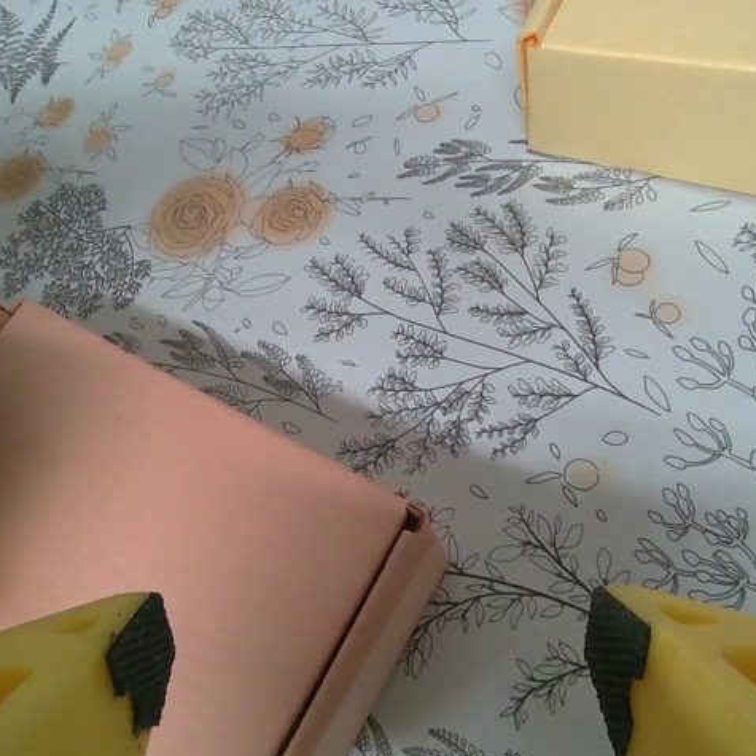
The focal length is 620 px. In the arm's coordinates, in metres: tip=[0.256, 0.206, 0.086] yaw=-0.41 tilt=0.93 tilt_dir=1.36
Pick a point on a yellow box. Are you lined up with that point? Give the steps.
Yellow box: at (702, 96)
Spot straight below the gripper: (454, 647)
Error right in the image ≈ 0.084 m
Error up in the image ≈ 0.133 m
Image right, in the arm's axes = (cos(yaw), sin(yaw)) = (cos(-0.41), sin(-0.41)) = (0.917, -0.399)
Image up, in the arm's axes = (-sin(yaw), cos(yaw)) = (0.399, 0.917)
Move = error right × image right + error up × image up = 0.084 × (0.917, -0.399) + 0.133 × (0.399, 0.917) = (0.130, 0.088) m
Target = tip + move = (0.256, 0.206) + (0.130, 0.088) = (0.386, 0.294) m
Length of the move = √(0.130² + 0.088²) = 0.157 m
Lined up (within 0.02 m)? 0.157 ≥ 0.02, so no
